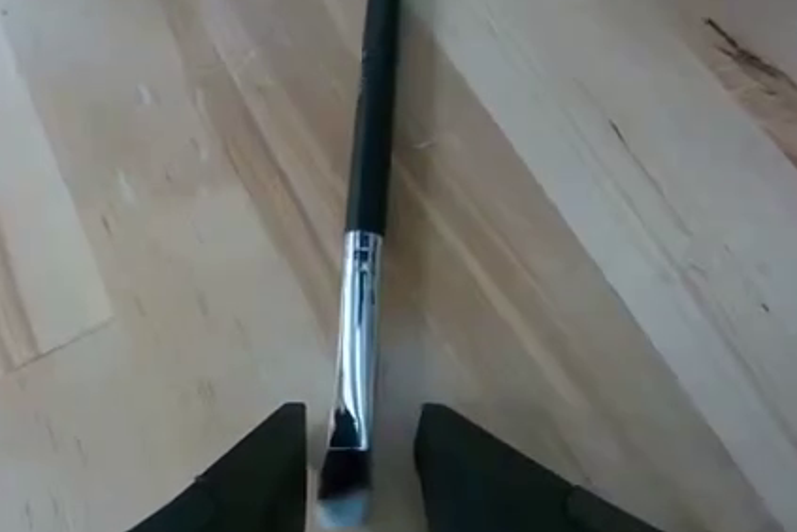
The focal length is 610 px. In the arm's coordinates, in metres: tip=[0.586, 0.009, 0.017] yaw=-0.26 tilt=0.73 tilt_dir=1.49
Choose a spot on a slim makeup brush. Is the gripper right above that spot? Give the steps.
Slim makeup brush: pixel (343, 493)
Going straight down, the gripper lands at: (376, 439)
Gap right in the image ≈ -0.006 m
Gap up in the image ≈ -0.010 m
Image right, in the arm's axes = (cos(yaw), sin(yaw)) = (cos(-0.26), sin(-0.26)) = (0.966, -0.257)
Image up, in the arm's axes = (-sin(yaw), cos(yaw)) = (0.257, 0.966)
Move = gap right · image right + gap up · image up = -0.006 · (0.966, -0.257) + (-0.010) · (0.257, 0.966) = (-0.008, -0.008) m
New position = tip + move = (0.586, 0.009) + (-0.008, -0.008) = (0.578, 0.001) m
Length of the move = √((-0.008)² + (-0.008)²) = 0.011 m
Lined up (within 0.02 m)? 0.011 < 0.02, so yes
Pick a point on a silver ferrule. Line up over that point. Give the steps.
Silver ferrule: pixel (351, 432)
Going straight down, the gripper lands at: (376, 439)
Gap right in the image ≈ -0.004 m
Gap up in the image ≈ 0.001 m
Image right, in the arm's axes = (cos(yaw), sin(yaw)) = (cos(-0.26), sin(-0.26)) = (0.966, -0.257)
Image up, in the arm's axes = (-sin(yaw), cos(yaw)) = (0.257, 0.966)
Move = gap right · image right + gap up · image up = -0.004 · (0.966, -0.257) + 0.001 · (0.257, 0.966) = (-0.004, 0.002) m
New position = tip + move = (0.586, 0.009) + (-0.004, 0.002) = (0.582, 0.011) m
Length of the move = √((-0.004)² + 0.002²) = 0.004 m
Already lined up (within 0.02 m)? 0.004 < 0.02, so yes
